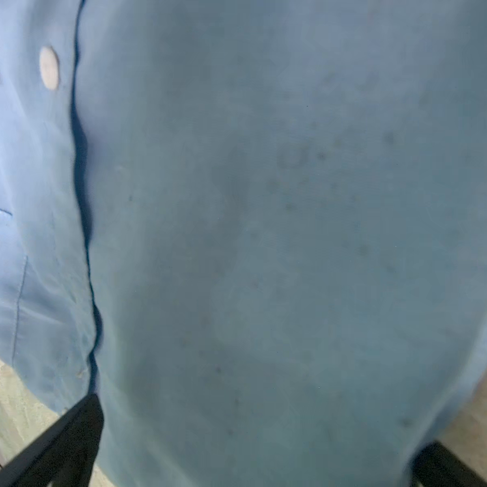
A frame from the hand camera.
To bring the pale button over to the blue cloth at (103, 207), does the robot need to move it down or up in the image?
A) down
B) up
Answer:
A
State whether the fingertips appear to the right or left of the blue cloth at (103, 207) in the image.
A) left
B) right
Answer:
B
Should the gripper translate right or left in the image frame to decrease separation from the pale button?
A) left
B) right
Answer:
A
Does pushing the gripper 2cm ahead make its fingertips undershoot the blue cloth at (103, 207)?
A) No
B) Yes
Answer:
B
